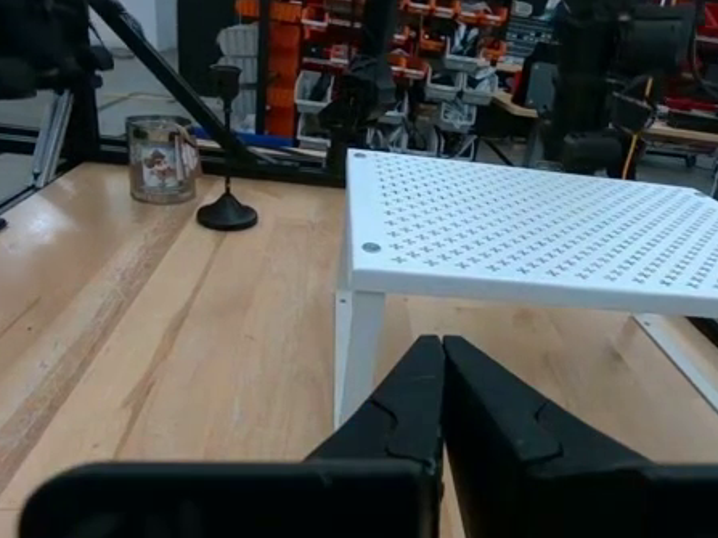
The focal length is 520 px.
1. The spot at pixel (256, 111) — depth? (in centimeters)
roughly 275.7 cm
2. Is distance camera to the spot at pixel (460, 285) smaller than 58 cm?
yep
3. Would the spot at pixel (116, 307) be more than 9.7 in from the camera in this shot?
yep
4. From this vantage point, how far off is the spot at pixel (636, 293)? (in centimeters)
roughly 26.2 cm
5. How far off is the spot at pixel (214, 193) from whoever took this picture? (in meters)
roughly 0.704 m
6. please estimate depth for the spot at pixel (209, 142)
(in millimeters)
roughly 792 mm
